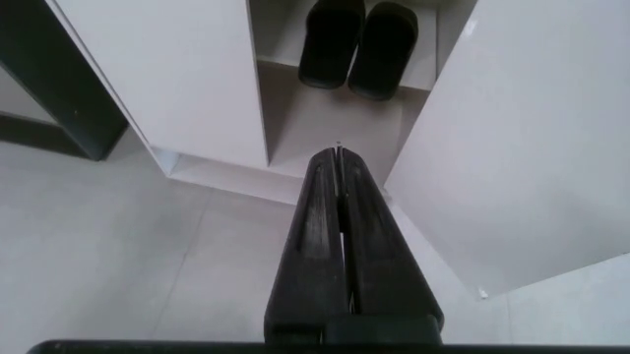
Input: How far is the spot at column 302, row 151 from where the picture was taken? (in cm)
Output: 69.0 cm
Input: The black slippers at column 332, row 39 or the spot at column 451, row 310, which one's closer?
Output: the black slippers at column 332, row 39
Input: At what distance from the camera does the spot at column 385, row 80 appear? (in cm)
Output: 46.7 cm
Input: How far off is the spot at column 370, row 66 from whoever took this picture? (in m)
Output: 0.478 m
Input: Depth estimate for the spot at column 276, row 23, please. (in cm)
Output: 52.6 cm
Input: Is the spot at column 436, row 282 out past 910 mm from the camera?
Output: no
